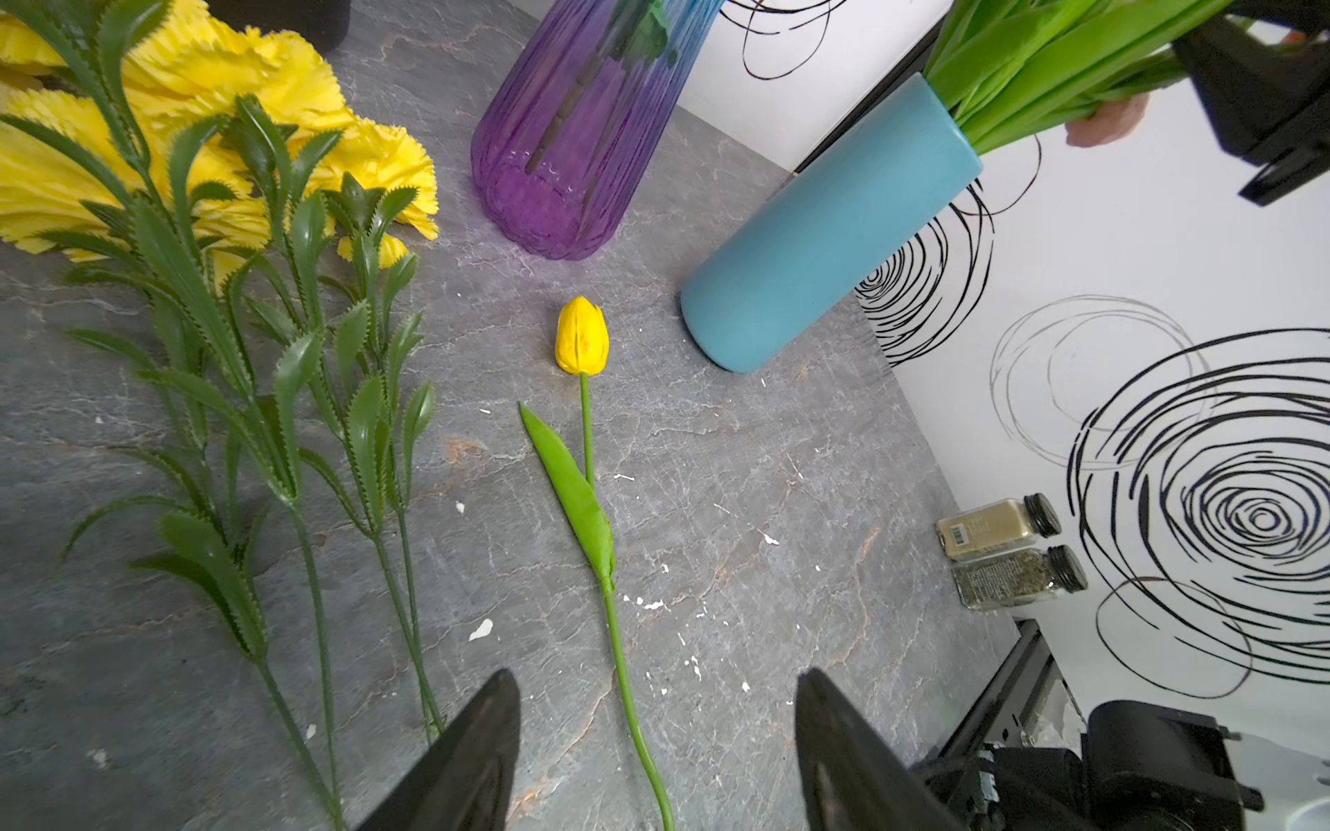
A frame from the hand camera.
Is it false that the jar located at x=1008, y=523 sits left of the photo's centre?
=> yes
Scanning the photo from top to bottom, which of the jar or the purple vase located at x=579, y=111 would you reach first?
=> the purple vase
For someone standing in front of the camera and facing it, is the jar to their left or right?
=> left
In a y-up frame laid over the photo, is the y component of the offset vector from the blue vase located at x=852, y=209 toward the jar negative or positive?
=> negative
